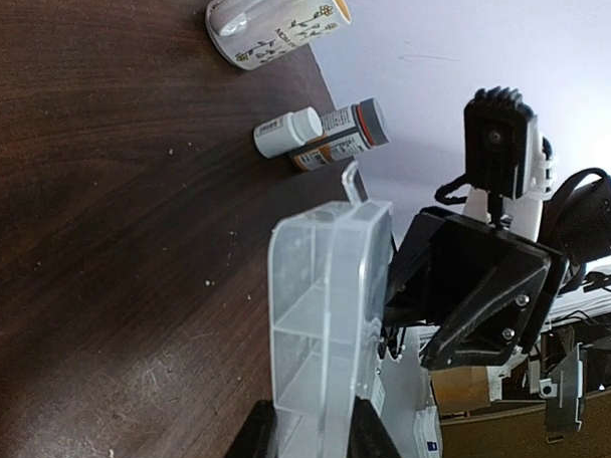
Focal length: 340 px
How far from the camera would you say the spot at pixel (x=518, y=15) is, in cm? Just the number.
47.3
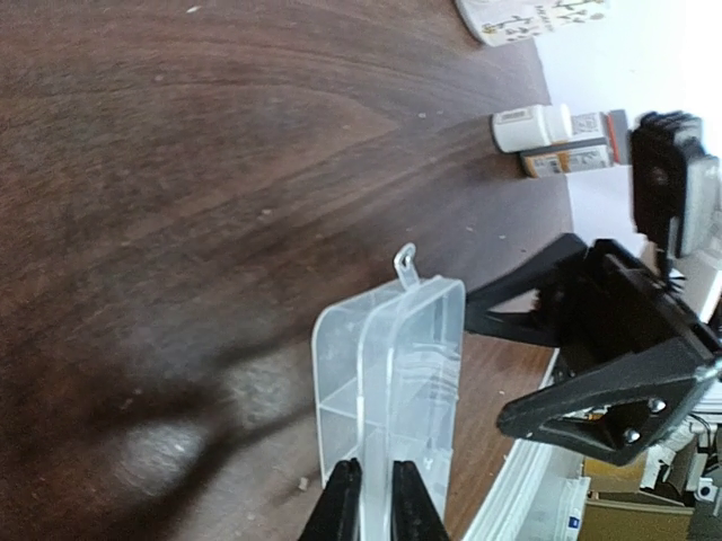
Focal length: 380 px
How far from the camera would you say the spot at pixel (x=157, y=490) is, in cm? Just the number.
8.0
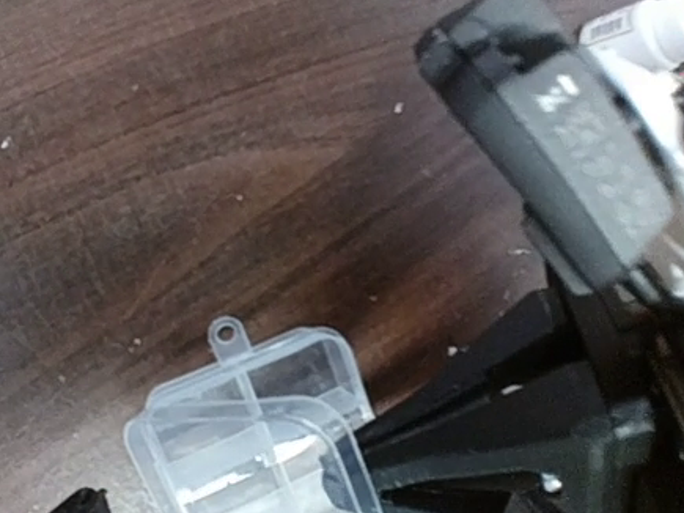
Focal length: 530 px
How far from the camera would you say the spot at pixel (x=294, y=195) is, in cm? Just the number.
16.7
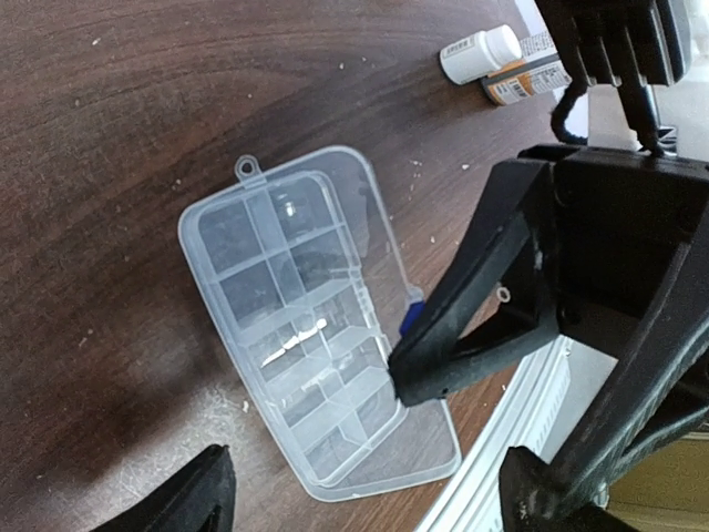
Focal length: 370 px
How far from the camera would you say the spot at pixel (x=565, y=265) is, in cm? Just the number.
11.5
